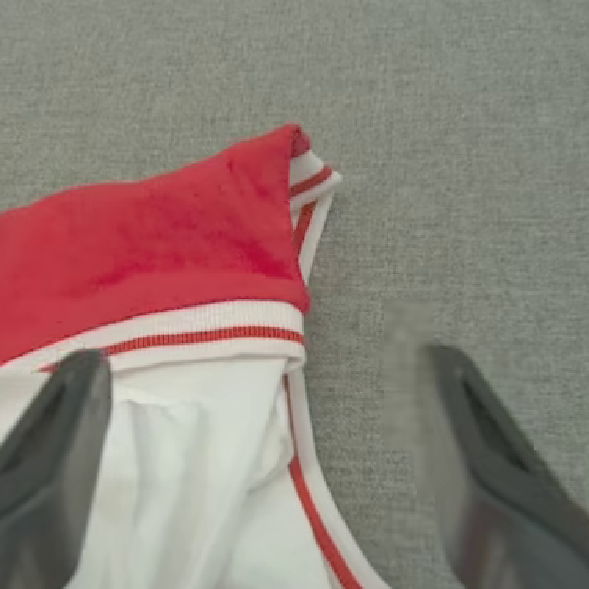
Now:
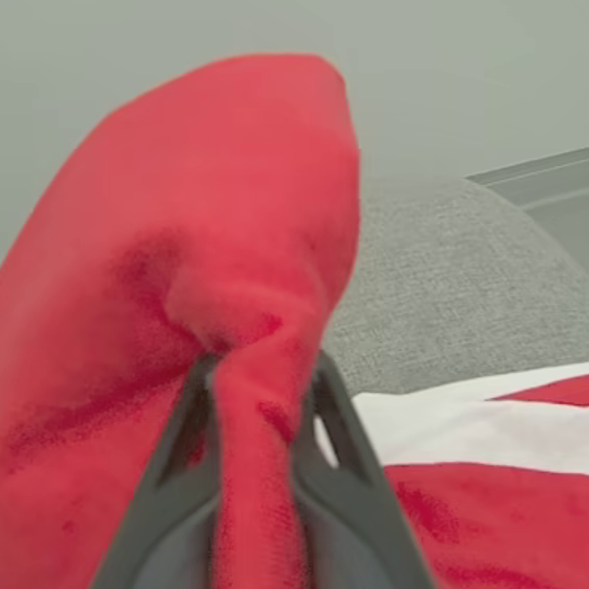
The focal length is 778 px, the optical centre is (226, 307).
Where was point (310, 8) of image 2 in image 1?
out of view
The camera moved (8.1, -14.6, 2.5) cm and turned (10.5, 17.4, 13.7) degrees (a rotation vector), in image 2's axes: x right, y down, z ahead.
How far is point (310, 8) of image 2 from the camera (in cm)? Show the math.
Match in image 1: out of view, so can't triangulate
Estimated depth ≈ 64.5 cm
